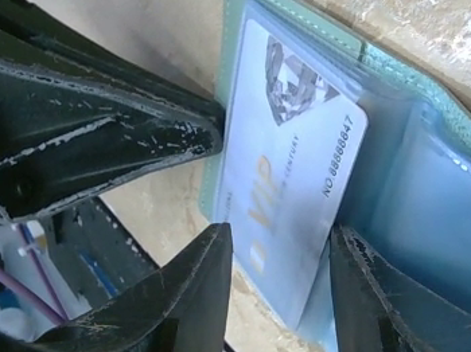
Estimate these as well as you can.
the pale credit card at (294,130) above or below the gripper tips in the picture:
Above
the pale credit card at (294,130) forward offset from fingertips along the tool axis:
0.8 in
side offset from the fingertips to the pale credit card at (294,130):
Right 0.2 in
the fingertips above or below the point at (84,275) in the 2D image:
Above
